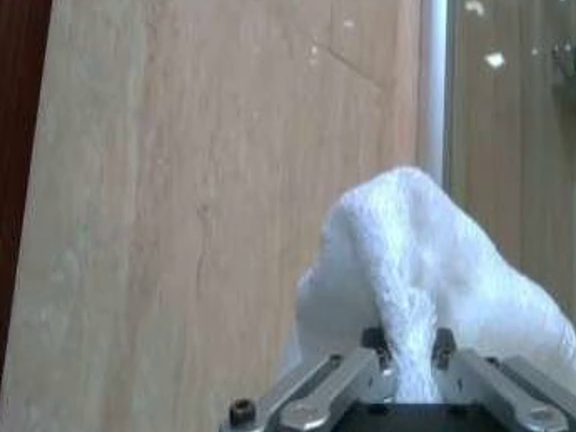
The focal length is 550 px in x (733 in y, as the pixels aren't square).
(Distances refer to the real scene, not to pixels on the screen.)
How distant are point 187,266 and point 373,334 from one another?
1.013 ft

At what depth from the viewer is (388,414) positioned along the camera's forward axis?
5.73 inches

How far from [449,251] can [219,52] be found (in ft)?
1.122

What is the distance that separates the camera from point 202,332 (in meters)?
0.494

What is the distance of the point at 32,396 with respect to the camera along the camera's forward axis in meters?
0.402

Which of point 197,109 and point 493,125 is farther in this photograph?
point 493,125

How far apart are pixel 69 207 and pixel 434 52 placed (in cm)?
53.0

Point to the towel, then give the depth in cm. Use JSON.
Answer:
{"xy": [419, 276], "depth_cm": 20.6}

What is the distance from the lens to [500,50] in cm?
72.4

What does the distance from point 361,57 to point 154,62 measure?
0.942ft

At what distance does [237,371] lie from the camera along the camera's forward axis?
0.521 m

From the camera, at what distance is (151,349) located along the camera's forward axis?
459 mm

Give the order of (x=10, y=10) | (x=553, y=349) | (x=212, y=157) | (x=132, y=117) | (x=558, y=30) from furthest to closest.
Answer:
1. (x=558, y=30)
2. (x=212, y=157)
3. (x=132, y=117)
4. (x=10, y=10)
5. (x=553, y=349)

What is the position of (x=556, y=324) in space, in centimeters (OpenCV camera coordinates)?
(10.7, 3.3, 20.7)

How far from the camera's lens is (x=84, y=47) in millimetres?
423

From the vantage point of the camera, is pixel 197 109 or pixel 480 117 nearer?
pixel 197 109

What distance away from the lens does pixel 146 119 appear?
455 mm

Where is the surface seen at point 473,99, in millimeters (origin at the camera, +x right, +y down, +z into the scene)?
(264, -125, 743)
